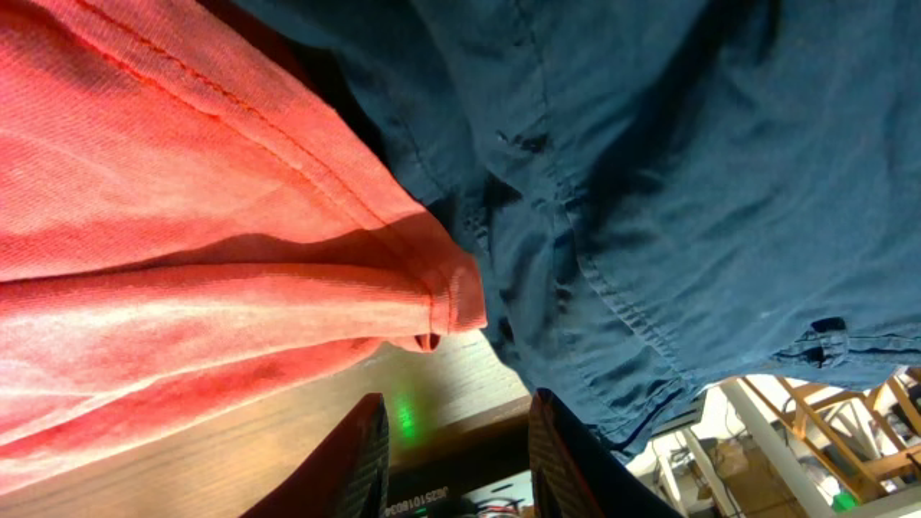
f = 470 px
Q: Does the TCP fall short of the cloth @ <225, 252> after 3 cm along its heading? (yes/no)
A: Yes
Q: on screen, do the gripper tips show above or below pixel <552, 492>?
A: Above
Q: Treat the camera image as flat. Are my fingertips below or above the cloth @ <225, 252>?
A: Below
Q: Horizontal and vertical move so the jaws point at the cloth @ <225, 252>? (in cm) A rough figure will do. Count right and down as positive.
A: [-7, -1]
